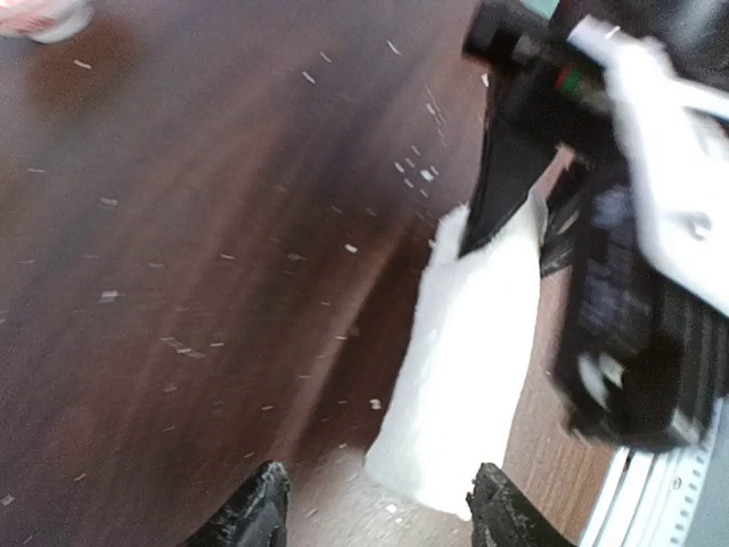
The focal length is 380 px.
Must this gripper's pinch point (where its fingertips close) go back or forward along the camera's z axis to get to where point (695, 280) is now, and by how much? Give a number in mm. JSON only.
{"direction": "back", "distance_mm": 52}

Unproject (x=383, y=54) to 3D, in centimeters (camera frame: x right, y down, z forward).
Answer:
(0.6, -15.3, 22.3)

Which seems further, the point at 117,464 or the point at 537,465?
the point at 537,465

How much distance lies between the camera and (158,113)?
0.175 meters

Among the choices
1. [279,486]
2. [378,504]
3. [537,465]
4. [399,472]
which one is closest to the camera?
[279,486]

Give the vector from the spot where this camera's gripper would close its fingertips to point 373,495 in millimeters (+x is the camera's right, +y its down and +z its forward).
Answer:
(-2, 42, 63)

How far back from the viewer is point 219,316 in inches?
6.28

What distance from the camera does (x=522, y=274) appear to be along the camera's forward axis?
0.142m

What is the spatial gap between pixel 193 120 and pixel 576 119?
7.22 inches

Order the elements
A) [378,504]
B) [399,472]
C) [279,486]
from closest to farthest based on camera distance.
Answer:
[279,486], [399,472], [378,504]

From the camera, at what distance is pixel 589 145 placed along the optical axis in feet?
0.305

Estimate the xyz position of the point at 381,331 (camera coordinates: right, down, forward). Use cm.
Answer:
(0.3, 2.1, 17.6)

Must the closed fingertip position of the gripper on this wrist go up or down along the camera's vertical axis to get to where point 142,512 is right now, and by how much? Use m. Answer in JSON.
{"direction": "down", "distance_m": 0.047}

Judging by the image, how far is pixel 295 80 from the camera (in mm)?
201

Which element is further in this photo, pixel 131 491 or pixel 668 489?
pixel 668 489

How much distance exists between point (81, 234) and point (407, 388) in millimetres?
168

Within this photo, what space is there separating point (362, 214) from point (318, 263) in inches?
1.35

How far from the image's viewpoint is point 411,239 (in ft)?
0.630

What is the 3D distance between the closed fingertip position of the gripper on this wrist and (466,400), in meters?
0.045

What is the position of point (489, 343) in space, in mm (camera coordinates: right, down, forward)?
(41, 21, 132)

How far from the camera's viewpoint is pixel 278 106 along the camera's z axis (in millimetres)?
193

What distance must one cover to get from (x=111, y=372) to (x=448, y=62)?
27.6 centimetres

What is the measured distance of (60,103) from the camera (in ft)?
0.527

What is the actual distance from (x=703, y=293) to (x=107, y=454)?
0.660 ft

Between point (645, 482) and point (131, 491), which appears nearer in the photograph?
point (131, 491)

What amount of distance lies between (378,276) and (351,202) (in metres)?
0.040

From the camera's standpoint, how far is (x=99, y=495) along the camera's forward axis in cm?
12.4
